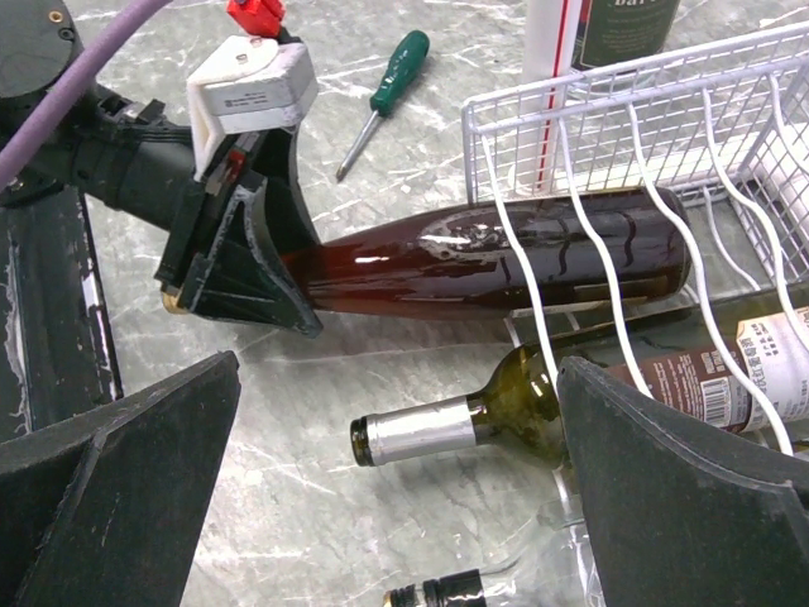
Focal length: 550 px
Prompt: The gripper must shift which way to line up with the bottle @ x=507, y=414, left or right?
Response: Hmm, right.

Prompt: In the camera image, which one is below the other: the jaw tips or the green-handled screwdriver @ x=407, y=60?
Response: The jaw tips appear below the green-handled screwdriver @ x=407, y=60 in the camera image.

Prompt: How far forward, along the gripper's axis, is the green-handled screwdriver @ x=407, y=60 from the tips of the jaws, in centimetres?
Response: Close to 38.7 cm.

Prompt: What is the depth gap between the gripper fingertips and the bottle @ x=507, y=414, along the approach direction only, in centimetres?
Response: That'd be 6.4 cm.

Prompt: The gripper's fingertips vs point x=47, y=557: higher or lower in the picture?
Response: The gripper's fingertips are higher in the picture.

